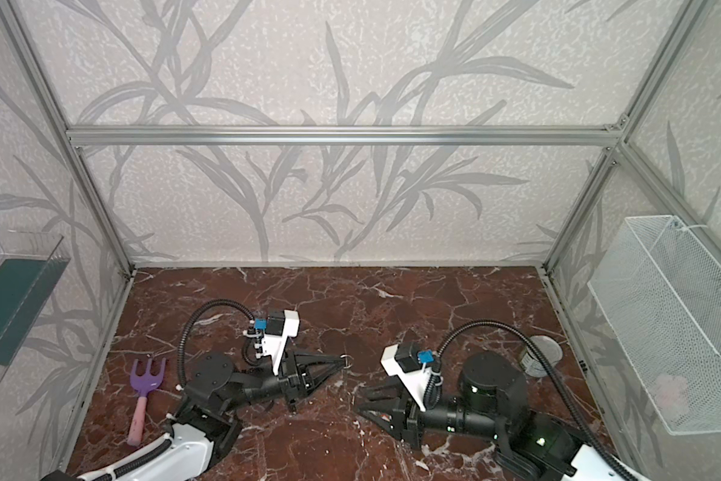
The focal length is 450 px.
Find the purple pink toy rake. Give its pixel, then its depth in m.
(143, 384), 0.990 m
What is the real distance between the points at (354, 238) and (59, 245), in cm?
71.3
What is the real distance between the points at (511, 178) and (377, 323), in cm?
47.6
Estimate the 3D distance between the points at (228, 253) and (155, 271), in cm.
20.4
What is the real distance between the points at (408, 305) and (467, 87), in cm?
51.4
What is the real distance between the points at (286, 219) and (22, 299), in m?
0.648
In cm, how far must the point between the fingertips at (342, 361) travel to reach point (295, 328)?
10.3
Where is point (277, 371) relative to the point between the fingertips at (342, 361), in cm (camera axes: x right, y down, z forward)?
-9.8, 1.0, -4.0
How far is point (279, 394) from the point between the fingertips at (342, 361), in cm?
10.9
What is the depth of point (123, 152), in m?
1.010
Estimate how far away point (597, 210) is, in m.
1.098
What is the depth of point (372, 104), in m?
0.944
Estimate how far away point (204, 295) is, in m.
1.180
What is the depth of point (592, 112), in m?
0.952
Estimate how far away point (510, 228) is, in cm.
120.7
